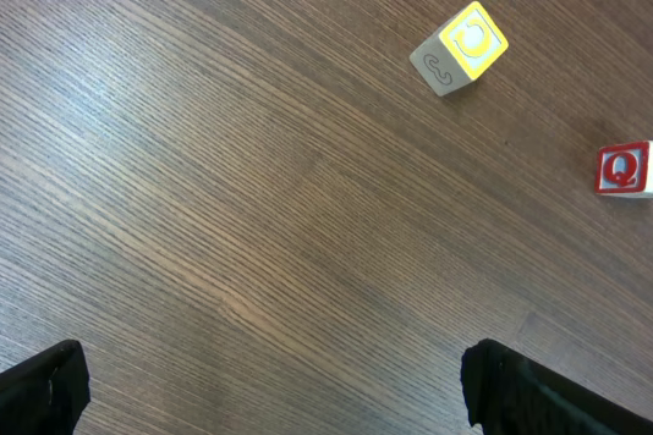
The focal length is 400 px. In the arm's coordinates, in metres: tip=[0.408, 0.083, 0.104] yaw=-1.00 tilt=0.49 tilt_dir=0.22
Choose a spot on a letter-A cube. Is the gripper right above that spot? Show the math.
Letter-A cube: at (467, 43)
Going straight down, the gripper lands at: (240, 284)
Gap right in the picture ≈ 0.110 m
Gap up in the picture ≈ 0.124 m
Picture right, in the arm's axes = (cos(yaw), sin(yaw)) = (cos(-1.00), sin(-1.00)) = (0.540, -0.841)
Picture up, in the arm's axes = (-sin(yaw), cos(yaw)) = (0.841, 0.540)
Move = gap right × picture right + gap up × picture up = 0.110 × (0.540, -0.841) + 0.124 × (0.841, 0.540) = (0.164, -0.026) m
Target = tip + move = (0.408, 0.083) + (0.164, -0.026) = (0.572, 0.057) m
Distance to move = √(0.164² + (-0.026)²) = 0.166 m
Lined up (within 0.02 m)? 0.166 ≥ 0.02, so no
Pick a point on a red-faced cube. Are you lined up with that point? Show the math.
Red-faced cube: at (636, 164)
Going straight down, the gripper lands at: (240, 284)
Gap right in the picture ≈ 0.226 m
Gap up in the picture ≈ 0.069 m
Picture right, in the arm's axes = (cos(yaw), sin(yaw)) = (cos(-1.00), sin(-1.00)) = (0.540, -0.841)
Picture up, in the arm's axes = (-sin(yaw), cos(yaw)) = (0.841, 0.540)
Move = gap right × picture right + gap up × picture up = 0.226 × (0.540, -0.841) + 0.069 × (0.841, 0.540) = (0.180, -0.153) m
Target = tip + move = (0.408, 0.083) + (0.180, -0.153) = (0.588, -0.070) m
Distance to move = √(0.180² + (-0.153)²) = 0.236 m
Lined up (within 0.02 m)? 0.236 ≥ 0.02, so no
